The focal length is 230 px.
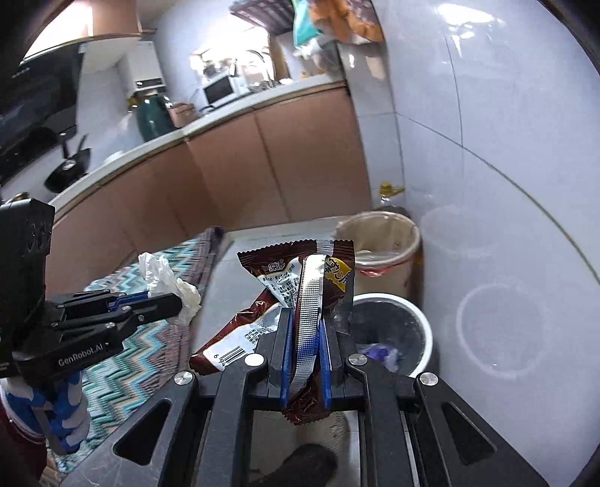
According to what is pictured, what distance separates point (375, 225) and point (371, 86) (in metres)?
0.504

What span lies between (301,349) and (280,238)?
126.1 centimetres

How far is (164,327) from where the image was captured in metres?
0.291

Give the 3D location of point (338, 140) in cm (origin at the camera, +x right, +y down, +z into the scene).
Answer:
(14.5, -51.4, 94.0)

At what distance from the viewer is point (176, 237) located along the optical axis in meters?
1.018

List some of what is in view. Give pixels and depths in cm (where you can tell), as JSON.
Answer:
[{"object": "tissue", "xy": [164, 281], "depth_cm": 15.3}, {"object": "brown snack wrapper", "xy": [296, 276]}]

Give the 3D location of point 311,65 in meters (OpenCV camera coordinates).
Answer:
(0.036, -1.183, 1.079)

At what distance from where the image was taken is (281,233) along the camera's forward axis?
4.394ft

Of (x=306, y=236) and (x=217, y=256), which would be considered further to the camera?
(x=306, y=236)

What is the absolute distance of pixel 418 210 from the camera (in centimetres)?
61.5

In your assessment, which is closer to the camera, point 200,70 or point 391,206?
point 391,206

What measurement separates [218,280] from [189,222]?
2.894 feet

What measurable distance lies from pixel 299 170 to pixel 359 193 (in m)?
0.310

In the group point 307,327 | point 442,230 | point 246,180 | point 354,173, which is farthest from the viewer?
point 246,180

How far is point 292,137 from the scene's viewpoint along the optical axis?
972 mm

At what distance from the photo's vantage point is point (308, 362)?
0.095m

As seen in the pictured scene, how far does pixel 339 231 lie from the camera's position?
2.451 ft

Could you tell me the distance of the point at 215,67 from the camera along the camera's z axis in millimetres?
1217
